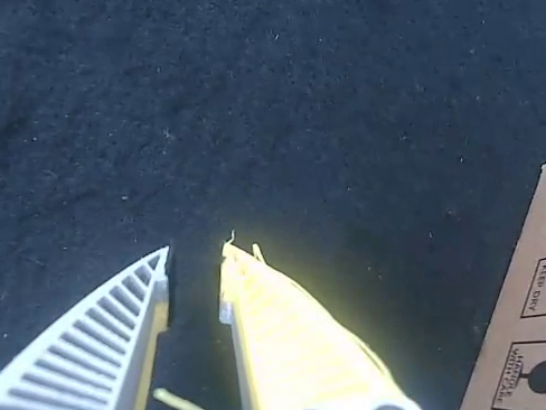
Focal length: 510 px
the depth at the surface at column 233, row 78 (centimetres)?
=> 18.3 cm
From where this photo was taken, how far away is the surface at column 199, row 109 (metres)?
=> 0.176 m
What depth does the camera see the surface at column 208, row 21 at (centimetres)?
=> 18.6 cm
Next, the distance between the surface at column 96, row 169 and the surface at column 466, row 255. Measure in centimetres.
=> 13.3 cm
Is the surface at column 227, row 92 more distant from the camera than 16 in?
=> No
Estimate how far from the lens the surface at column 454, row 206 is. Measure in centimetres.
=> 19.6 cm
